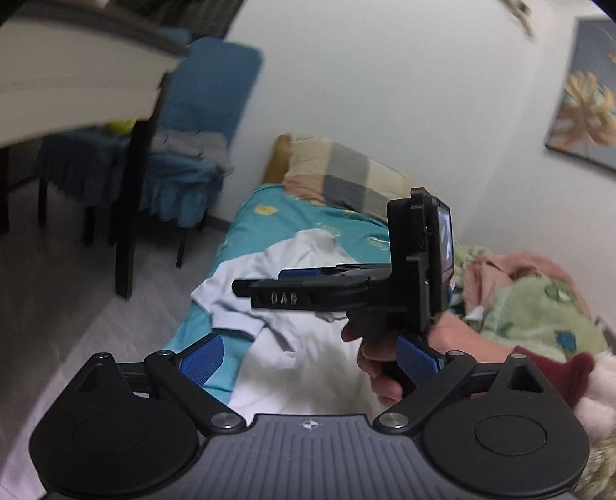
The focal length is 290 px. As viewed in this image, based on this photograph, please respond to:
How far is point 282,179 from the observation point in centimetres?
112.4

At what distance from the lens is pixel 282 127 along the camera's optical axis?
119.9cm

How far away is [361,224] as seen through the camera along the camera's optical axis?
3.197ft

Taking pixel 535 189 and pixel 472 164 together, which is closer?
pixel 535 189

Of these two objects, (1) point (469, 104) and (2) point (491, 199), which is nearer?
(1) point (469, 104)

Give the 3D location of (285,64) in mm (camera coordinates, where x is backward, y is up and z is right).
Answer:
(-1058, 922, -116)

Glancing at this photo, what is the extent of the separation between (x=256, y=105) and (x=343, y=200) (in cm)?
63.3

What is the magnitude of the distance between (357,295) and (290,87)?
4.086 ft

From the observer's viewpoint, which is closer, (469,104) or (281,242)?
(281,242)

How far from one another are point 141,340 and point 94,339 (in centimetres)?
14.7

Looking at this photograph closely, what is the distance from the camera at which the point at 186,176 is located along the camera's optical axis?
2.822 ft

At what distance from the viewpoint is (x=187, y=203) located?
3.021 feet

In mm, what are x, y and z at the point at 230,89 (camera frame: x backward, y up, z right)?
(-1062, 800, -360)

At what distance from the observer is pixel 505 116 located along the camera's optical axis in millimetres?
1146

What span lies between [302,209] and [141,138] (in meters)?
0.511

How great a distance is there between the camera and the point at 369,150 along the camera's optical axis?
4.124 feet

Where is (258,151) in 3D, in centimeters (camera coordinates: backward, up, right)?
(-124.6, 54.5, -24.3)

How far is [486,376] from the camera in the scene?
0.249 feet

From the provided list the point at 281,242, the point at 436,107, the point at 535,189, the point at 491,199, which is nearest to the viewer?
the point at 281,242

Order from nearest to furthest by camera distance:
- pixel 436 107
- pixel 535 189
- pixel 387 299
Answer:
pixel 387 299
pixel 535 189
pixel 436 107

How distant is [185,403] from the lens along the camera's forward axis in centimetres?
6.5

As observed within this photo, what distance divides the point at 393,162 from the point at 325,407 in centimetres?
125.5

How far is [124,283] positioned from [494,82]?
1.907m
